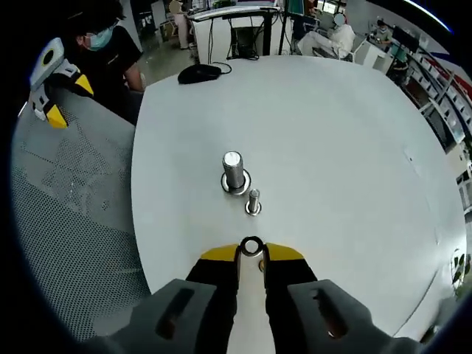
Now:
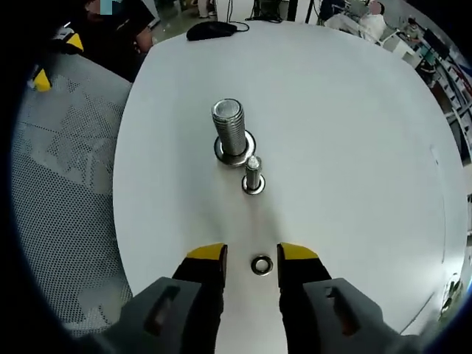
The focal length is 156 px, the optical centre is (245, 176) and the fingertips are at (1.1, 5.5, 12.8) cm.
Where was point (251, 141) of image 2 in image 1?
[247, 177]
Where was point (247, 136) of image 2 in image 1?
[244, 174]
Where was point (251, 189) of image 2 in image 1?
[252, 211]
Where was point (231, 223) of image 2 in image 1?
[240, 238]
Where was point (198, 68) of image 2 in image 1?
[194, 113]
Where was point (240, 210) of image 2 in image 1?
[245, 228]
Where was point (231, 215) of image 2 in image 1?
[238, 232]
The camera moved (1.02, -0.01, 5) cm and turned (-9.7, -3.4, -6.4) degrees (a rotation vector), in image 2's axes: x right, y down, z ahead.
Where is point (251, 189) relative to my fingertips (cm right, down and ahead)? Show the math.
In image 1: (252, 211)
Lens distortion: small
With the camera's turn undone = (252, 211) rotated by (9.7, 3.4, 6.4) degrees = (259, 185)
Parallax in x = 259 − 251 = 8 px, too small to triangulate
Depth by eye ≈ 13.5 cm
Right of the camera = (x − centre x) × depth / focal length = (251 − 245) × 13.5 / 156 = 0.5 cm
Down from the camera = (y − centre y) × depth / focal length = (189 − 176) × 13.5 / 156 = 1.1 cm
Offset = (right, down, depth) − fingertips = (0.5, 1.1, 13.5) − (1.1, 5.5, 12.8) = (-0.6, -4.4, 0.7) cm
Between the fingers? no
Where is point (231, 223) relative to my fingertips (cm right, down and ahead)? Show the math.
In image 1: (240, 238)
Lens distortion: too large to triangulate
Depth by eye ≈ 13.5 cm
Right of the camera = (x − centre x) × depth / focal length = (231 − 245) × 13.5 / 156 = -1.2 cm
Down from the camera = (y − centre y) × depth / focal length = (223 − 176) × 13.5 / 156 = 4.1 cm
Offset = (right, down, depth) − fingertips = (-1.2, 4.1, 13.5) − (1.1, 5.5, 12.8) = (-2.3, -1.4, 0.7) cm
Between the fingers? maybe
